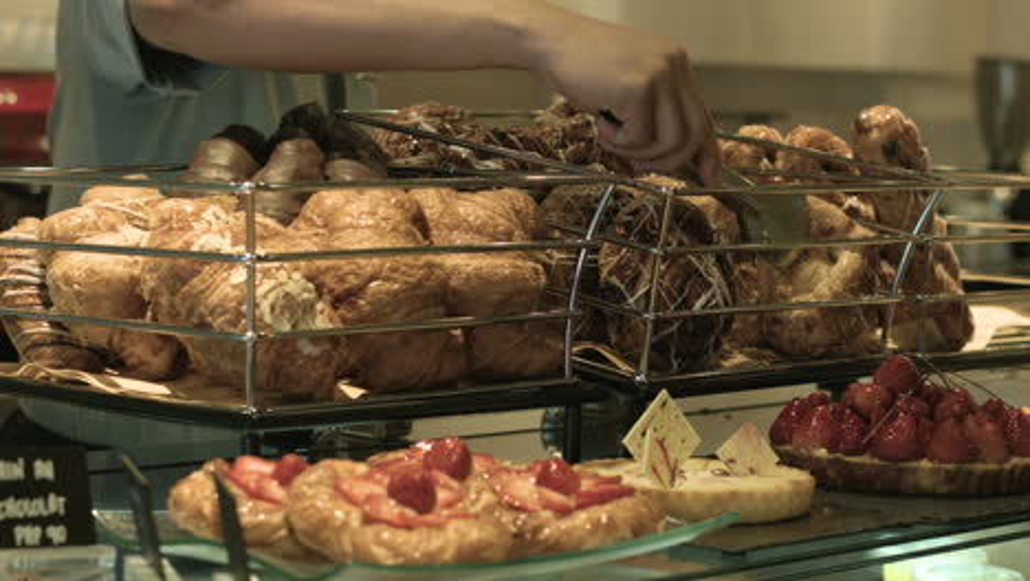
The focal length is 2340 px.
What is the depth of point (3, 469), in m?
1.265
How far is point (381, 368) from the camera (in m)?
1.433
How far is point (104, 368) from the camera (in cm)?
149.8
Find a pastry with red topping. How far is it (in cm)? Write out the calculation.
Location: (399, 509)
Edges: (287, 505), (494, 511)
Span in the image = sqrt((494 - 287)**2 + (511 - 505)**2) = 207 px
Physical span ~ 10.5 cm
Depth = focal length * physical span / span in the image = 2340 * 10.5 / 207 = 118.7 cm
